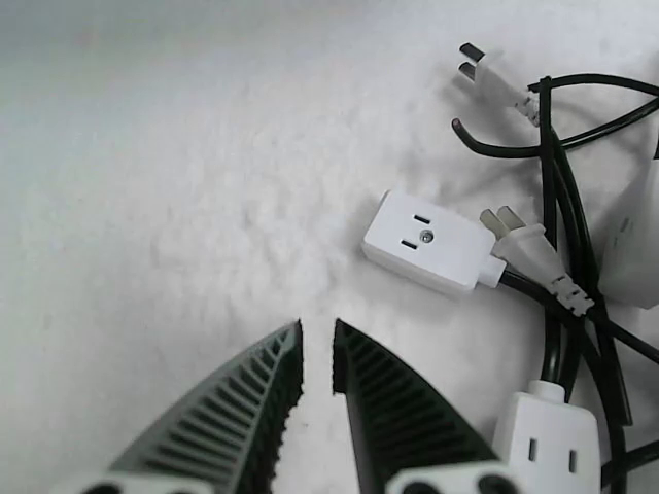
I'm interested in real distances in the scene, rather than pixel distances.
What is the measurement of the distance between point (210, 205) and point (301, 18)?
0.130 m

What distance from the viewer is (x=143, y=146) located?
26.8 cm

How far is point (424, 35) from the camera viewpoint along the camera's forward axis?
255 millimetres

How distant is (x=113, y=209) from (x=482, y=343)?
0.200 m

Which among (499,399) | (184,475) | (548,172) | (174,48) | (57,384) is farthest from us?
(174,48)

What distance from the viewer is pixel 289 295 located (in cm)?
21.3

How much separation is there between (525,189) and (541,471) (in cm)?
11.7

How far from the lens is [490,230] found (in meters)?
0.198

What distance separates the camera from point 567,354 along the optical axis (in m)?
0.178

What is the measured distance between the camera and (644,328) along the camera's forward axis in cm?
17.8

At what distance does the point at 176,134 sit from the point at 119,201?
0.049m

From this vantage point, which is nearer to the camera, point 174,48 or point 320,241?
point 320,241

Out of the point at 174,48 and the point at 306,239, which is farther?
the point at 174,48

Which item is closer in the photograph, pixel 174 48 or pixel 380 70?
pixel 380 70

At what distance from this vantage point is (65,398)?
21.7 cm

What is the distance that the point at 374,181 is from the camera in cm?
22.7

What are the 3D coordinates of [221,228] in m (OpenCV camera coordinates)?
(-0.055, -0.009, 0.235)

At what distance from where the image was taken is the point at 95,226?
0.828 ft

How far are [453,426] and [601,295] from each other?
123mm

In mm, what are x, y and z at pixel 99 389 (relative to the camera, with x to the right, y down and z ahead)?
(-106, 66, 215)

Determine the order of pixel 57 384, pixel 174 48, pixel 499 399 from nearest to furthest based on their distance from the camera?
pixel 499 399 → pixel 57 384 → pixel 174 48

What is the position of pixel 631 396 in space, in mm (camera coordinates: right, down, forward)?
(110, 55, 170)

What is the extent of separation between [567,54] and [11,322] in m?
0.312
